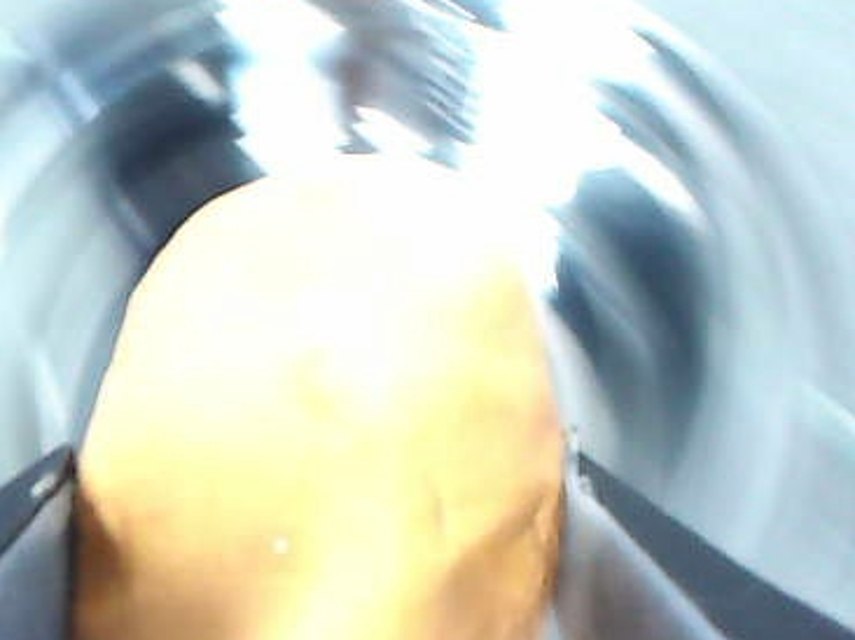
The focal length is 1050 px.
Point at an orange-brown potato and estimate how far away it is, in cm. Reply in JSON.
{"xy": [321, 472], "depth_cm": 10.6}
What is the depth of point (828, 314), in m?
0.404
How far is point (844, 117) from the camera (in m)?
0.433
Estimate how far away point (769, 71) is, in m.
0.441
